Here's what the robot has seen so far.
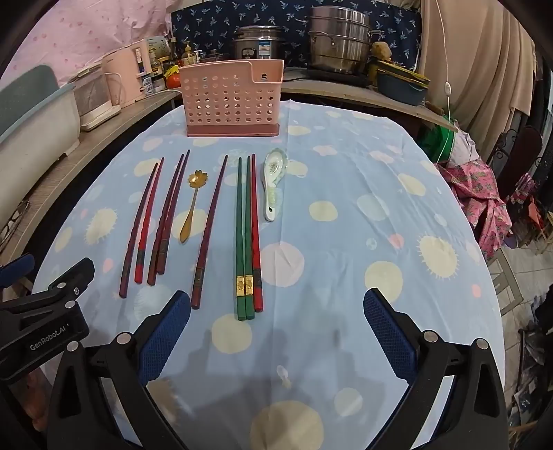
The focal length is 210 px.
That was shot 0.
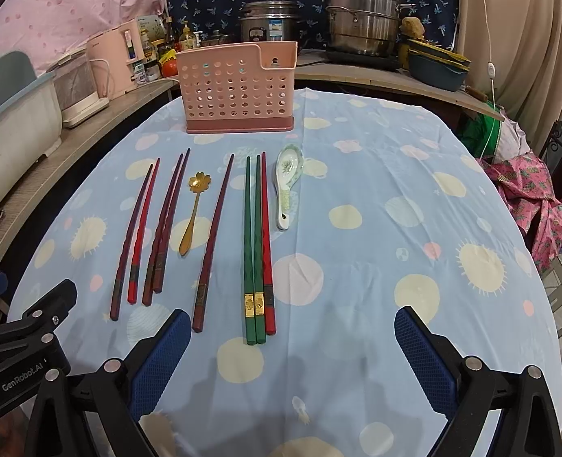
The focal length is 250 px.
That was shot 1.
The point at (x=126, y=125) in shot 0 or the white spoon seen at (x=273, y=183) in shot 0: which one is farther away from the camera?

point at (x=126, y=125) in shot 0

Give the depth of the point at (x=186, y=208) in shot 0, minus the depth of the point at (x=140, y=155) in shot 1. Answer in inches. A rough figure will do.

-4

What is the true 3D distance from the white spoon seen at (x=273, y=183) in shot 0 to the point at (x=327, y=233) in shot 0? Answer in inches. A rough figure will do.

4

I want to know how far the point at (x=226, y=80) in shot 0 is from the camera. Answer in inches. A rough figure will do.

11

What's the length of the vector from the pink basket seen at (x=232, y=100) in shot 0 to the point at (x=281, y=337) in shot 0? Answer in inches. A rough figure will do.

14

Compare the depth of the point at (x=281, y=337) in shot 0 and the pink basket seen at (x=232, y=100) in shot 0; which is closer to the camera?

point at (x=281, y=337) in shot 0

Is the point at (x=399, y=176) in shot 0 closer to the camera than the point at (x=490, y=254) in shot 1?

no

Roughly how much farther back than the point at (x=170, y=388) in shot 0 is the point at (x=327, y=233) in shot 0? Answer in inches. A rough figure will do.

4

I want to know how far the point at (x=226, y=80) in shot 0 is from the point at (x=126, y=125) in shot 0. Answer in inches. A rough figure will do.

12

